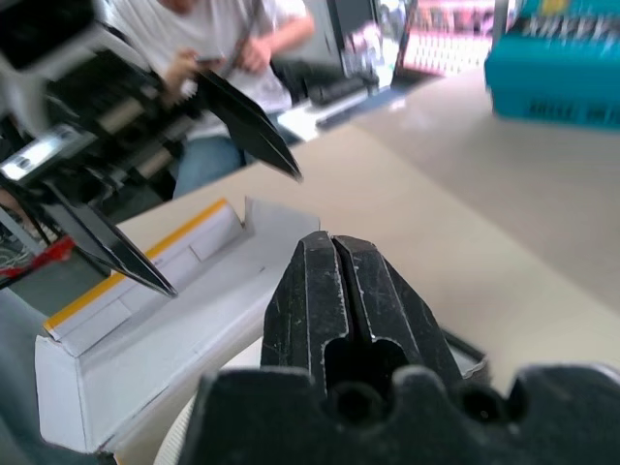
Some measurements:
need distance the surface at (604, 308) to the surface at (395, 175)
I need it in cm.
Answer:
around 25.1 centimeters
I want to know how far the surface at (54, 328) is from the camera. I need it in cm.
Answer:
around 29.3 centimeters
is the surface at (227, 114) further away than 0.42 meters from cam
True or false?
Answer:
false
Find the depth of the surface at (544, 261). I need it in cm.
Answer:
around 30.7 centimeters
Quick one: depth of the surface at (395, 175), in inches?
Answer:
around 18.1 inches
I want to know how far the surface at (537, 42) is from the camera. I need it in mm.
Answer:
around 397 millimeters
